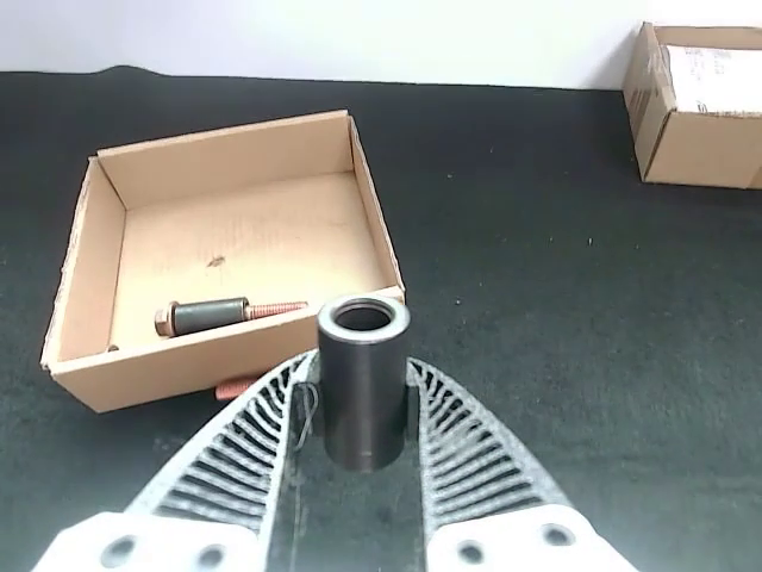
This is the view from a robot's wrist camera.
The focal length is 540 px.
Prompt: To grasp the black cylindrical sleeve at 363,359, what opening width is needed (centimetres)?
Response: That'd be about 1.8 centimetres.

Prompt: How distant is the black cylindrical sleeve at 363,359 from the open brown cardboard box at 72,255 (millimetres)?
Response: Roughly 221 millimetres.

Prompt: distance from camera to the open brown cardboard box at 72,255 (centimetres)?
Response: It's about 27.0 centimetres away.

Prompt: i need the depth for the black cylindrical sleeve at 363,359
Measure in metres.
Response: Depth: 0.109 metres.

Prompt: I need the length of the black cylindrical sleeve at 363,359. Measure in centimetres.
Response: It's 4.0 centimetres long.

